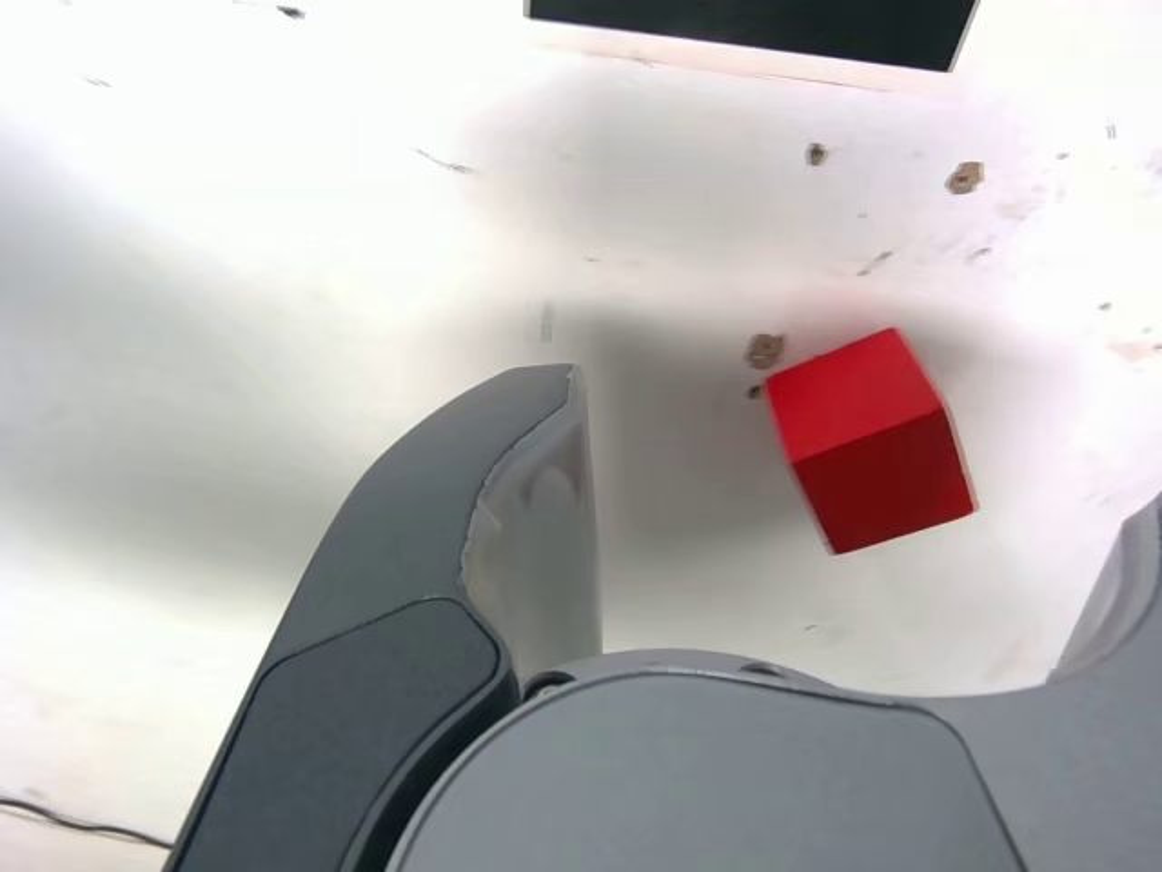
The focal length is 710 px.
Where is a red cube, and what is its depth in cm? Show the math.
Position in the image: (868, 444)
Edge pixels: (833, 352), (905, 533)
Apparent span = sqrt((905 - 833)**2 + (533 - 352)**2) = 195 px
Real span ~ 5.4 cm
Depth = focal length * real span / apparent span = 710 * 5.4 / 195 = 19.7 cm
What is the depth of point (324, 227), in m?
0.188
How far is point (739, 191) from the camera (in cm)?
18.0
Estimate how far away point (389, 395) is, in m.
0.221
